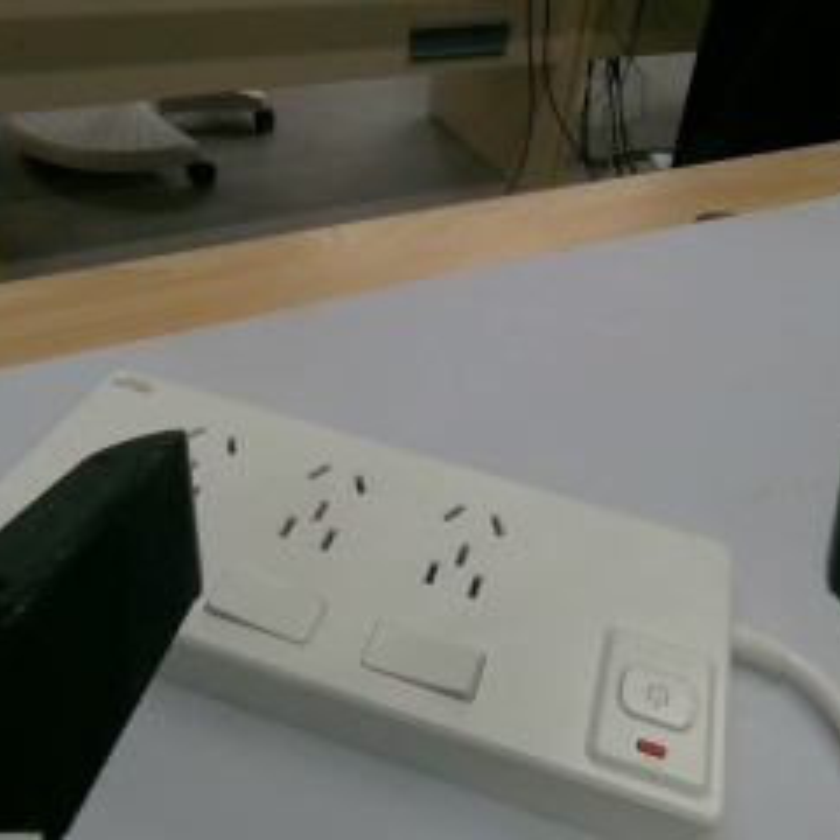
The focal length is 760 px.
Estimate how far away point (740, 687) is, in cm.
22.0
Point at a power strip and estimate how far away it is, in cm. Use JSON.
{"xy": [390, 593], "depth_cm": 20.6}
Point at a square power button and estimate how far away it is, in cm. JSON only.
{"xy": [656, 694], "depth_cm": 18.8}
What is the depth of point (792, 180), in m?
0.543
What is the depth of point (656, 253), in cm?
40.8
